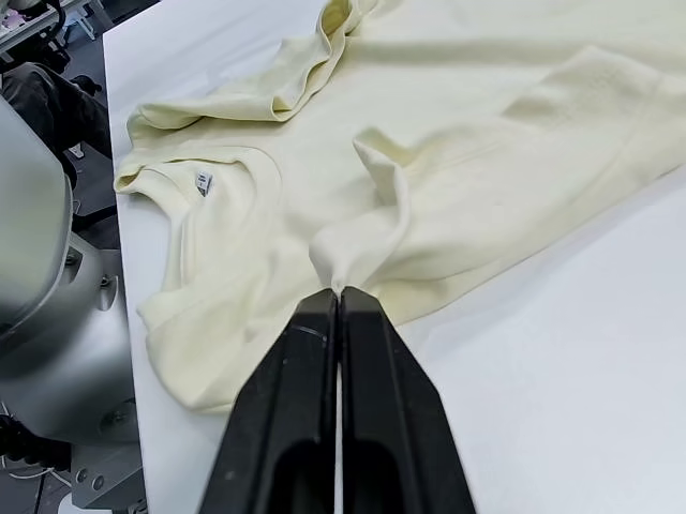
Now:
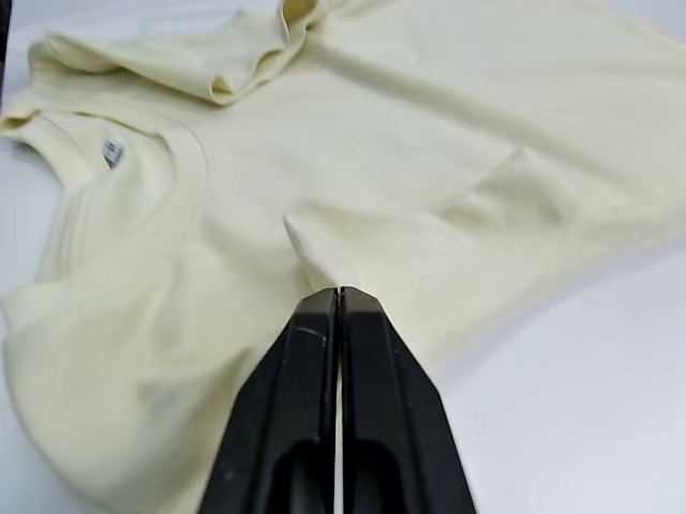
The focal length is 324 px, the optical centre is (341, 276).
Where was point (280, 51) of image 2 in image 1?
[325, 62]
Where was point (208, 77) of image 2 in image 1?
[268, 102]
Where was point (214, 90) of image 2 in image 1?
[275, 111]
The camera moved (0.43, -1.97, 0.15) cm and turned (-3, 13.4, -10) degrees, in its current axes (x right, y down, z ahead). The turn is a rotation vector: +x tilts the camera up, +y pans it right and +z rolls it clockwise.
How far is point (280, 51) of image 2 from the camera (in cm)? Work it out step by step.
In image 1: (325, 62)
Lens distortion: small
Corrected for the turn = (325, 62) rotated by (3, -13.4, 10) degrees = (287, 24)
Shift in y = 24 - 51 = -27 px
Pixels from centre = 24 - 276 = -252 px
Depth = (focal length × move down - pixels from centre × move ahead) / shift = (324 × (-1.97) - (-252) × 0.15) / (-27) = (-638.28 - (-37.8)) / (-27) = -600.48 / (-27) = 22.2 cm
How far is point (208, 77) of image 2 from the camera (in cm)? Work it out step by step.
In image 1: (268, 102)
Lens distortion: small
Corrected for the turn = (268, 102) rotated by (3, -13.4, 10) degrees = (217, 47)
Shift in y = 47 - 77 = -30 px
Pixels from centre = 47 - 276 = -229 px
Depth = (focal length × move down - pixels from centre × move ahead) / shift = (324 × (-1.97) - (-229) × 0.15) / (-30) = (-638.28 - (-34.35)) / (-30) = -603.93 / (-30) = 20.1 cm
